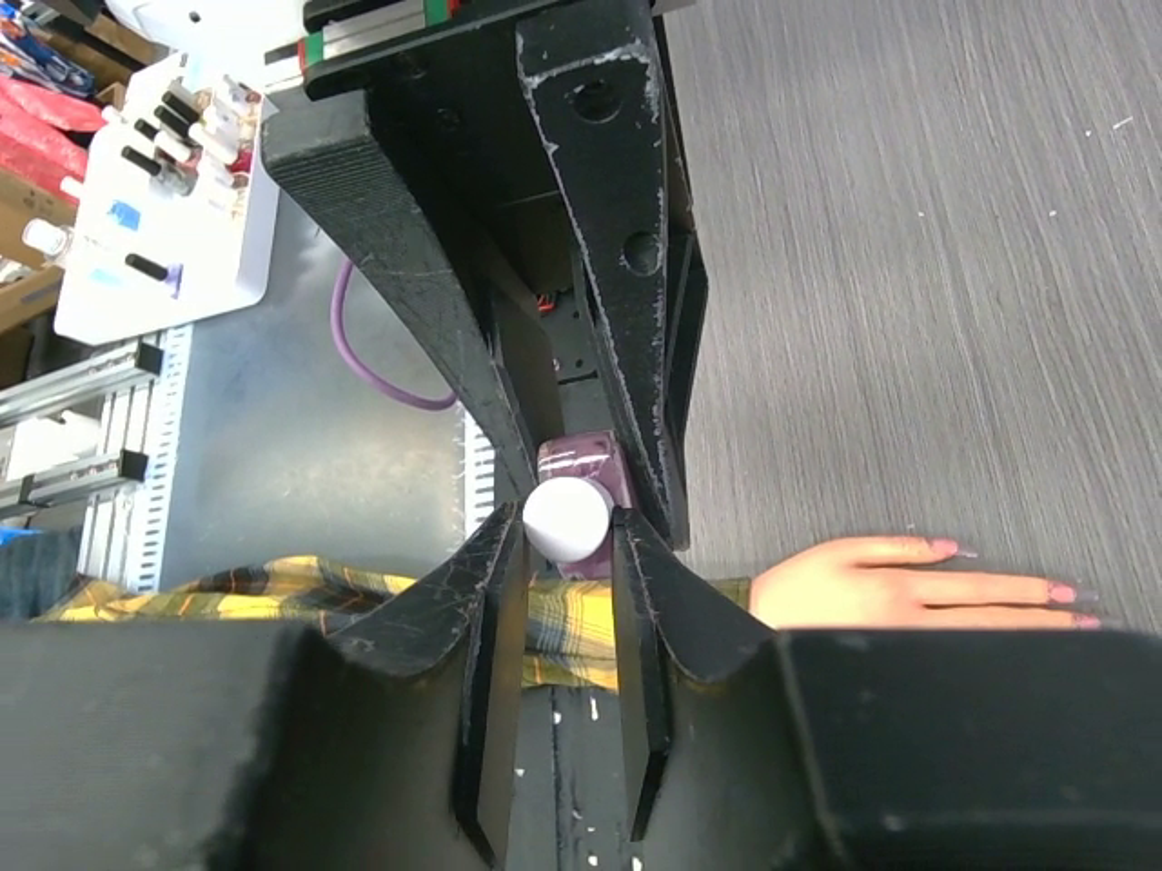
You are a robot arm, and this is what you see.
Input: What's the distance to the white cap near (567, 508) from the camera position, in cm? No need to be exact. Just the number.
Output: 13
